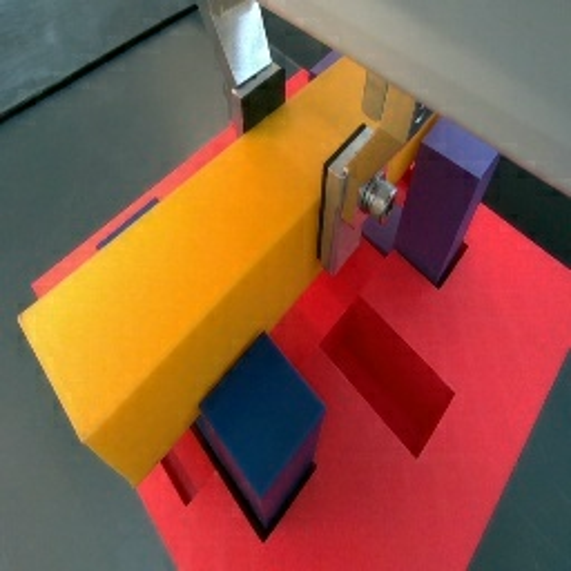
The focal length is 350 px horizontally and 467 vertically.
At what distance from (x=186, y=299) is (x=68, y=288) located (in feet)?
0.106

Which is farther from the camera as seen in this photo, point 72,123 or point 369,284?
point 72,123

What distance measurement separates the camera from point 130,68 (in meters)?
0.378

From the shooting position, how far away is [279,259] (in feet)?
0.369

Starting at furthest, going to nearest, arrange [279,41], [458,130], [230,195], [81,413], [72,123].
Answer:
[279,41] → [72,123] → [458,130] → [230,195] → [81,413]

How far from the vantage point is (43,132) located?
0.335 metres

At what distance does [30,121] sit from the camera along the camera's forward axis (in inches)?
13.47

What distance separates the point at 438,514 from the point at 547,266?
0.132m

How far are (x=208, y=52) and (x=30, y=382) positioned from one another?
0.305 meters

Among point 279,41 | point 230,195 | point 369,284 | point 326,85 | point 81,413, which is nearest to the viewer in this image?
point 81,413

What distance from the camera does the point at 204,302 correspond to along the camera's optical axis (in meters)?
0.094

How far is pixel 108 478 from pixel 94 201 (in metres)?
0.177

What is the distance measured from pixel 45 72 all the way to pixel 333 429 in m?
0.393

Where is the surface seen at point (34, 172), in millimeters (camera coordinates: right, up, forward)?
(-222, 77, 312)

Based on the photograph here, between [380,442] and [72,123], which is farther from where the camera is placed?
[72,123]

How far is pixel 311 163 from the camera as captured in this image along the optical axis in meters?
0.122

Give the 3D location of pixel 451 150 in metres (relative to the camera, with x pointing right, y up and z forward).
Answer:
(0.079, 0.046, 0.158)

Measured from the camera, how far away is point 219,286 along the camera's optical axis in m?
0.097

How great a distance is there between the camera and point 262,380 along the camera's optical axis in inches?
4.53

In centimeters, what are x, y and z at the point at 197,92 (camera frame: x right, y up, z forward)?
(-8.5, 15.0, 35.9)

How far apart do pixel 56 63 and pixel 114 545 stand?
1.172 ft

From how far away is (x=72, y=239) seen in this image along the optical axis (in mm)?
280

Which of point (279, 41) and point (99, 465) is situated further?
point (279, 41)
